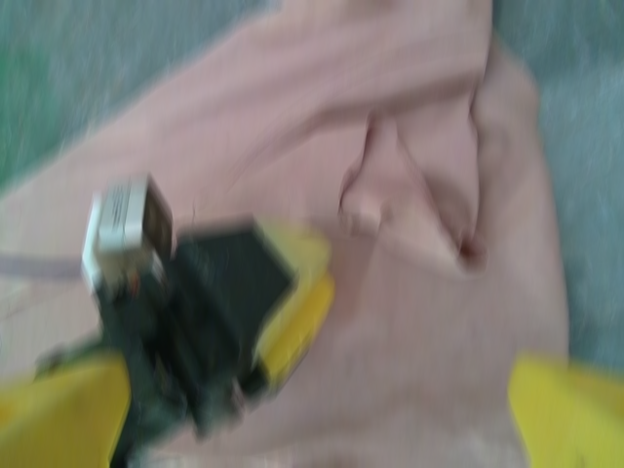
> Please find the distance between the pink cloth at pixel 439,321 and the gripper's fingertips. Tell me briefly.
Around 0.152 meters to the pink cloth at pixel 439,321.
